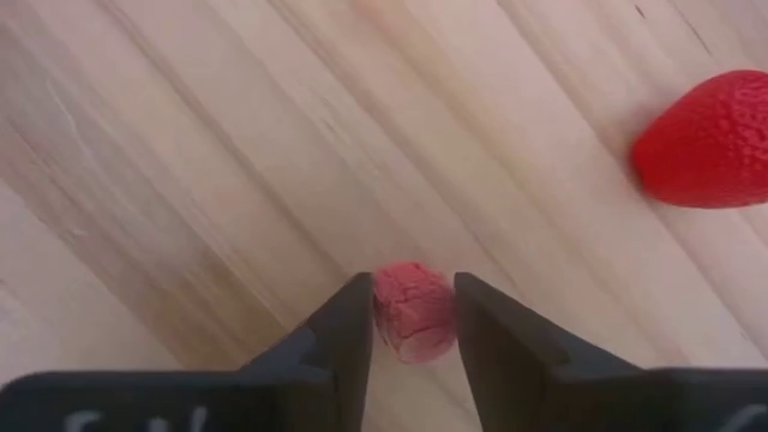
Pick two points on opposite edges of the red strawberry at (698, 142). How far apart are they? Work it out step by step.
True size ≈ 3.7 cm
Endpoints: (698, 85), (698, 208)
Size in the image = 208 - 85 = 123 px
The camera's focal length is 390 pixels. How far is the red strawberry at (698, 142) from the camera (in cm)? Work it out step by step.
Distance = focal length × true size / size in the image = 390 × 3.7 / 123 = 11.7 cm
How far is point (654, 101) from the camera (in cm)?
13.5
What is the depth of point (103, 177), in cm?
10.6
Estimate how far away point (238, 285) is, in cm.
11.2
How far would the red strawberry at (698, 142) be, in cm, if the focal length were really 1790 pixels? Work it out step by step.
Distance = focal length × true size / size in the image = 1790 × 3.7 / 123 = 53.8 cm
